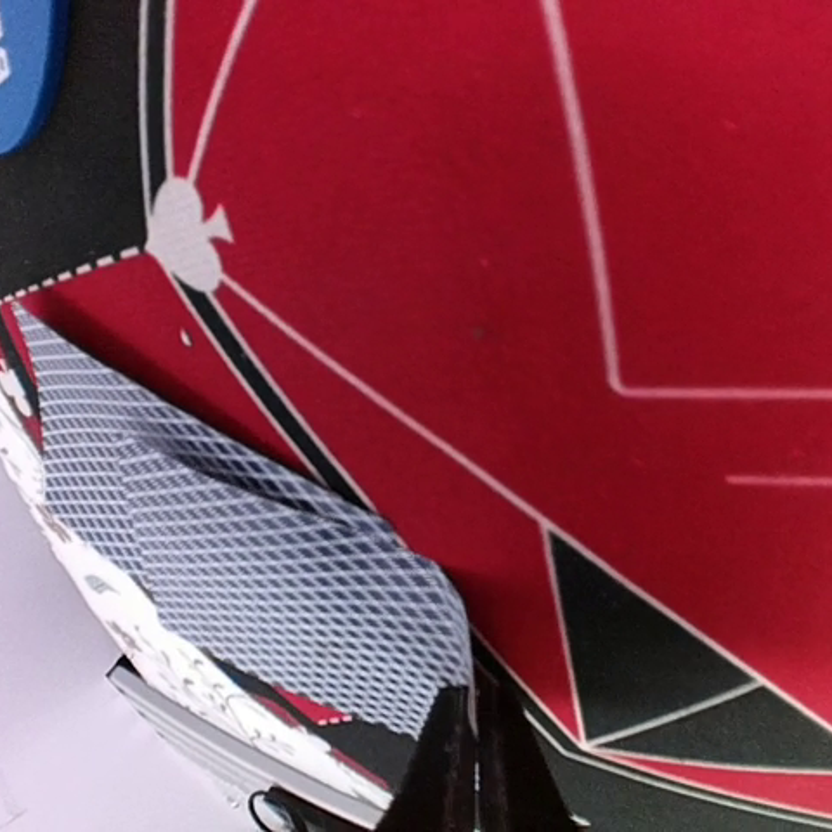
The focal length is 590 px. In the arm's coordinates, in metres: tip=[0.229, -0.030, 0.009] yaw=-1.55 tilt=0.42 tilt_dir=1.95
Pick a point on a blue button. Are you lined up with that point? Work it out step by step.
Blue button: pixel (7, 104)
Going straight down, the gripper lands at: (488, 685)
Gap right in the picture ~ -0.078 m
Gap up in the picture ~ 0.100 m
Picture right, in the arm's axes = (cos(yaw), sin(yaw)) = (cos(-1.55), sin(-1.55)) = (0.021, -1.000)
Picture up, in the arm's axes = (-sin(yaw), cos(yaw)) = (1.000, 0.021)
Move = gap right * picture right + gap up * picture up = -0.078 * (0.021, -1.000) + 0.100 * (1.000, 0.021) = (0.098, 0.080) m
Target = tip + move = (0.229, -0.030) + (0.098, 0.080) = (0.327, 0.050) m
Distance to move = sqrt(0.098**2 + 0.080**2) = 0.127 m
Lined up (within 0.02 m)? 0.127 >= 0.02, so no
